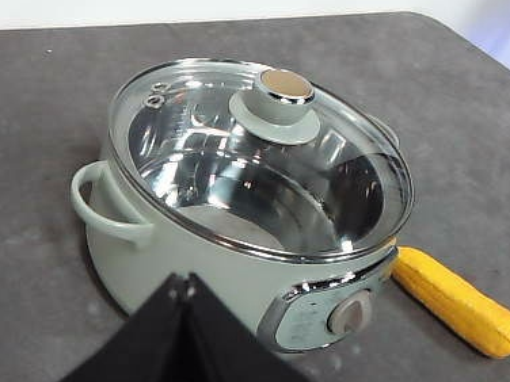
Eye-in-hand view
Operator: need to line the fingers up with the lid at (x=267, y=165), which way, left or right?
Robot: right
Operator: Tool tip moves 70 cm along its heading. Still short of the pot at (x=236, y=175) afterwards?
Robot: no
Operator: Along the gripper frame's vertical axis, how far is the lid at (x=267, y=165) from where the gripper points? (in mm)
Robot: down 120
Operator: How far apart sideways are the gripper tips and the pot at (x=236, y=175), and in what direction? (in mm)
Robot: right 51
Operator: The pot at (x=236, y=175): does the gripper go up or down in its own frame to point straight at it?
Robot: down
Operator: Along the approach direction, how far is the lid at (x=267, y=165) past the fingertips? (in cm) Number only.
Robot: 41.0
